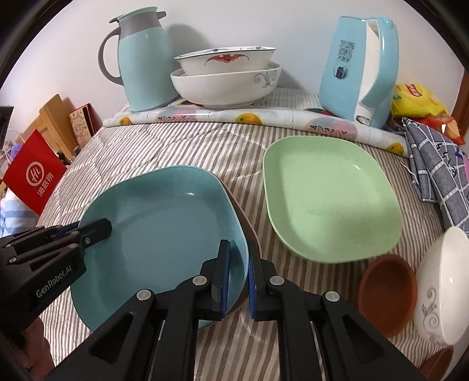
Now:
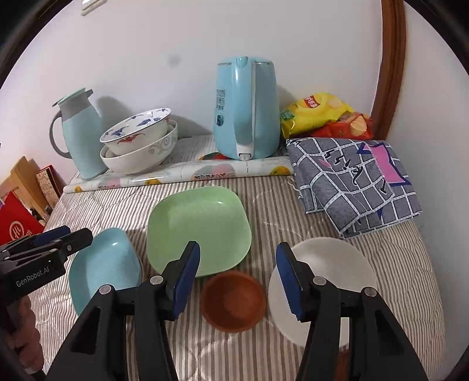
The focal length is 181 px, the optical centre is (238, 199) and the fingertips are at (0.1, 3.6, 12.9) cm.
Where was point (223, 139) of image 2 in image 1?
[339, 95]
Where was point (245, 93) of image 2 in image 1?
[392, 55]
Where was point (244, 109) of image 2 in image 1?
[390, 69]
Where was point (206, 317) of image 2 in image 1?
[363, 315]
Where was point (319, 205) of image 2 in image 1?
[435, 195]
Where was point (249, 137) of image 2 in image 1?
[380, 101]
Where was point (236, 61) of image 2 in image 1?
[382, 20]
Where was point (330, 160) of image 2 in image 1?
[439, 153]
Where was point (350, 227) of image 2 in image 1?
[462, 224]
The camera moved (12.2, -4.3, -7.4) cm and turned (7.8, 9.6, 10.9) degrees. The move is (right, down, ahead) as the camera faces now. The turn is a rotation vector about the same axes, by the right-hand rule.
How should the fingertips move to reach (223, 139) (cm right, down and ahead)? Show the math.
Same point in image 1: (339, 95)
Lens distortion: too large to triangulate
Depth ≈ 34.4 cm
Right of the camera ≈ -3.0 cm
Down from the camera ≈ -11.9 cm
Offset = (right, down, depth) - fingertips = (-3.0, -11.9, 34.4) - (0.1, 3.6, 12.9) = (-3.1, -15.5, 21.5) cm
Between the fingers? no
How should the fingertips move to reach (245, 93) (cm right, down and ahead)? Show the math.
Same point in image 1: (392, 55)
Lens distortion: too large to triangulate
Depth ≈ 22.3 cm
Right of the camera ≈ 1.0 cm
Down from the camera ≈ -15.0 cm
Offset = (right, down, depth) - fingertips = (1.0, -15.0, 22.3) - (0.1, 3.6, 12.9) = (0.9, -18.6, 9.4) cm
Between the fingers? no
